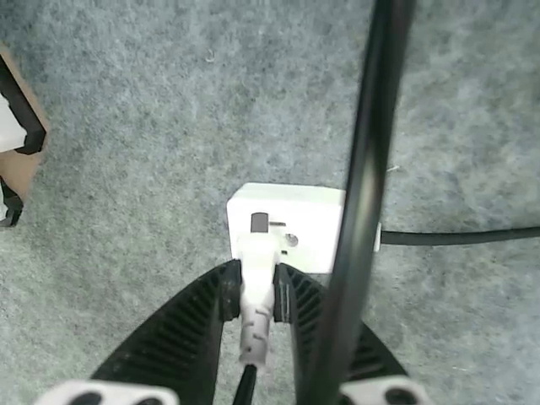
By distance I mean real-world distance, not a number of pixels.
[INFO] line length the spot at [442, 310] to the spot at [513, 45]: 10.0 cm
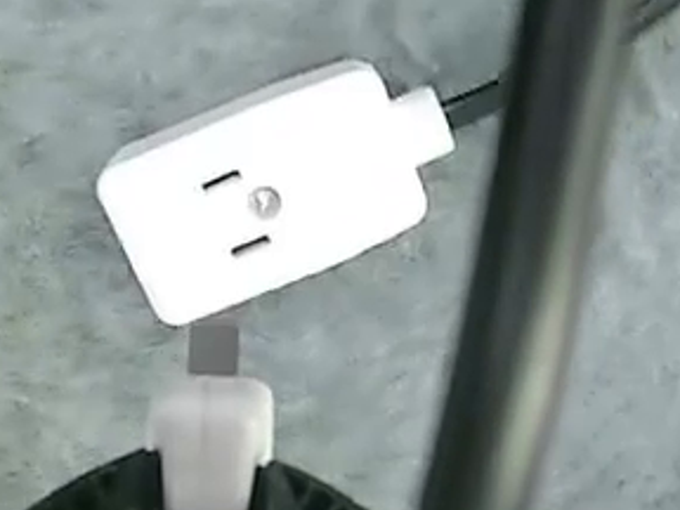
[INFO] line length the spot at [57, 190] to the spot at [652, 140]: 10.8 cm
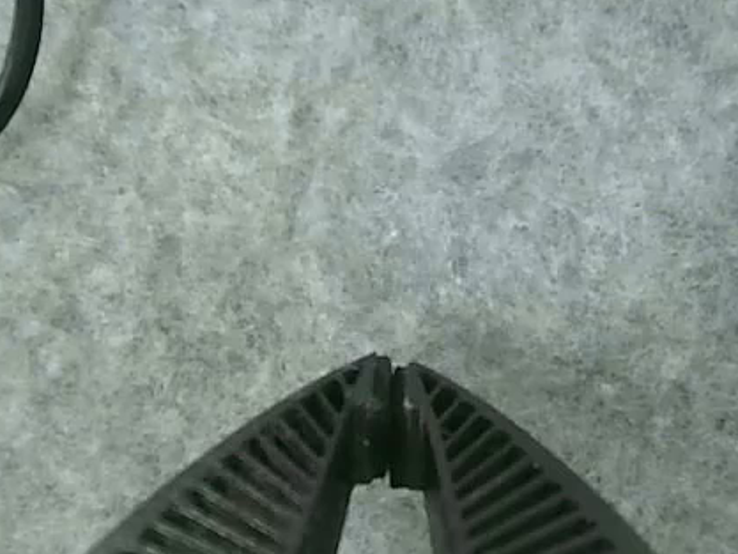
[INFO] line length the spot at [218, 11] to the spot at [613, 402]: 10.9 cm
